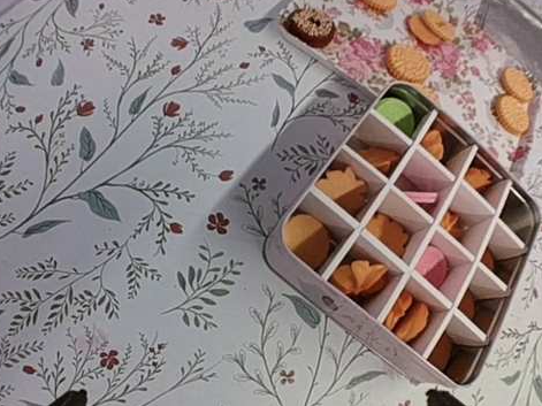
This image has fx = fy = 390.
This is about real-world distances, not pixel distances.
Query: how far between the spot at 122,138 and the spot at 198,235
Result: ~4.0 inches
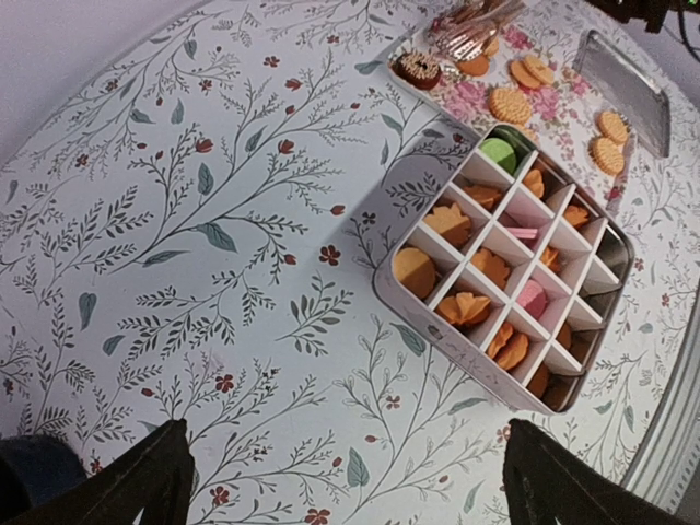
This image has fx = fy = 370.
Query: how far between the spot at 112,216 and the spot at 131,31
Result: ~9.2 inches
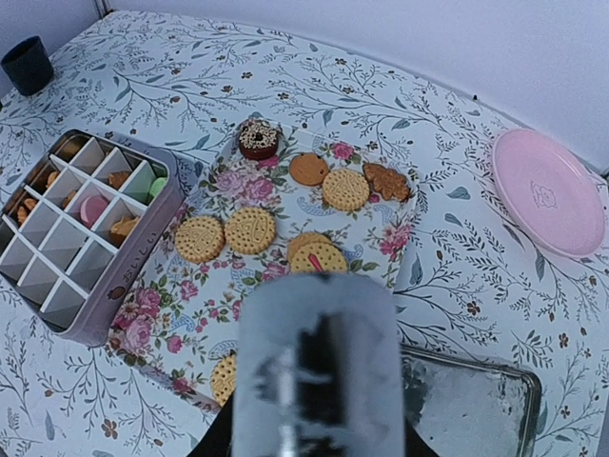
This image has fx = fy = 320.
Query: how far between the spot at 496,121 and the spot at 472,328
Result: ~12.6 inches
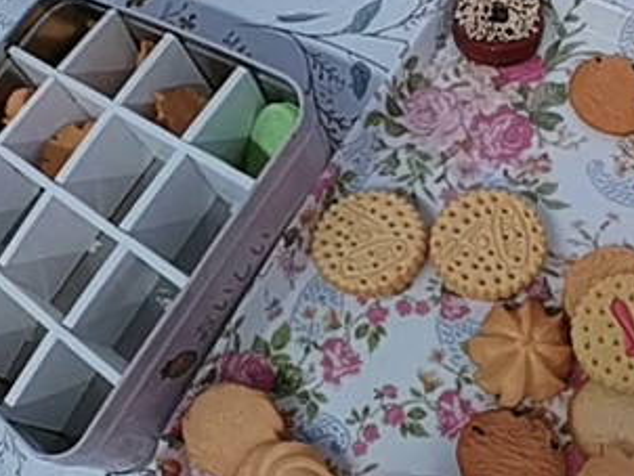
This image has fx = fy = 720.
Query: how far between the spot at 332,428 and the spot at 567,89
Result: ~7.3 inches
